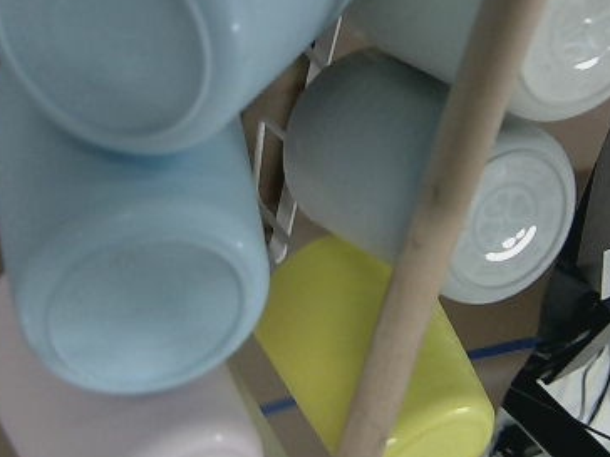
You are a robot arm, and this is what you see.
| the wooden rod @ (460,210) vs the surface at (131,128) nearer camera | The surface at (131,128). |
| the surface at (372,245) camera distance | 257 mm. |
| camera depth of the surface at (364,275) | 293 mm. |
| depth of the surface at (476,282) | 230 mm. |
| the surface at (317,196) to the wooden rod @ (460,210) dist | 95 mm. |
